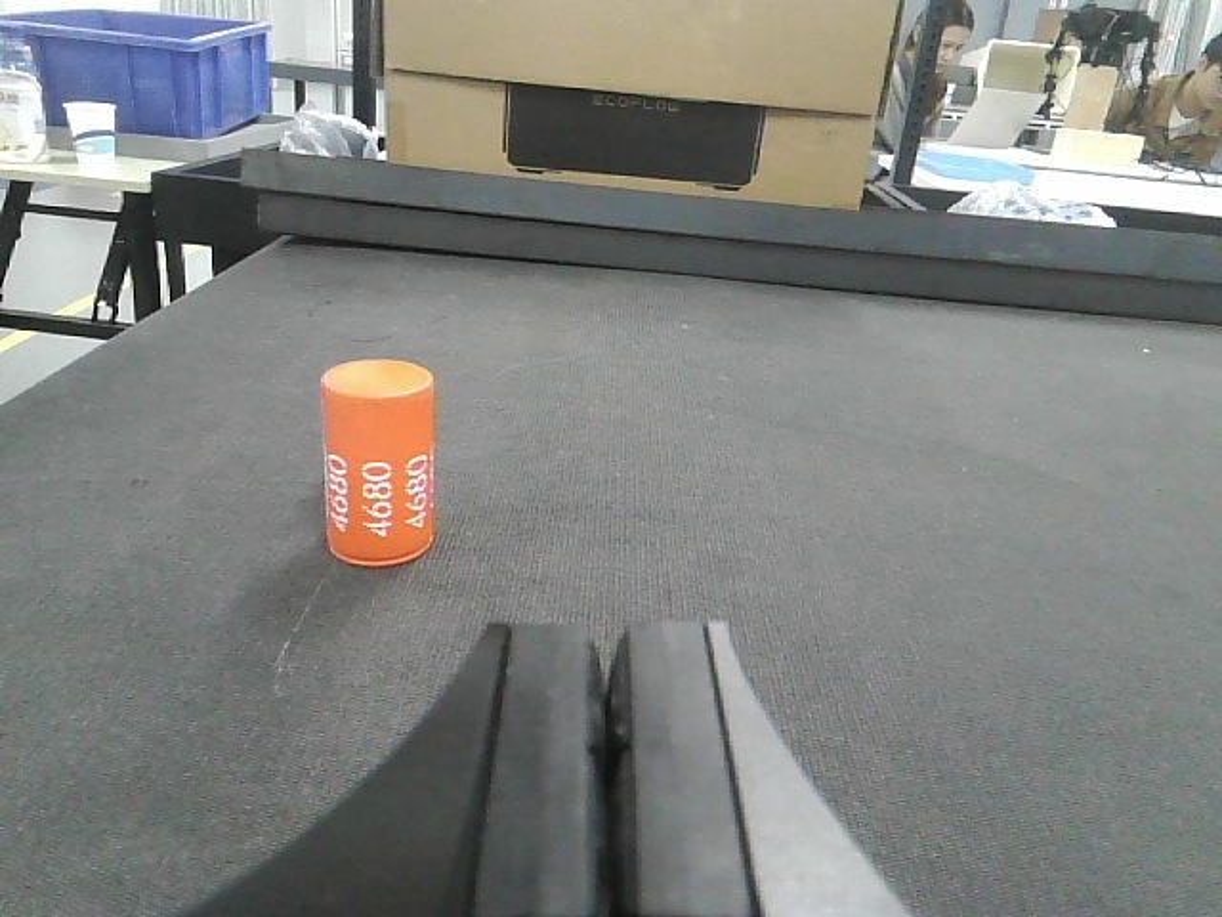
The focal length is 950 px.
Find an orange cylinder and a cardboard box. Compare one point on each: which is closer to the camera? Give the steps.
Orange cylinder: pixel (379, 463), depth ≈ 39.0 cm
Cardboard box: pixel (640, 85), depth ≈ 86.9 cm
Compare the depths: 39.0 < 86.9
Closer to the camera: orange cylinder
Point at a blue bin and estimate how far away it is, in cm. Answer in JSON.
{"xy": [136, 73], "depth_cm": 142.2}
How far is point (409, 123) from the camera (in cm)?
88.8
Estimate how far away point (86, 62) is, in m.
1.416
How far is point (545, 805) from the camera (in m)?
0.078
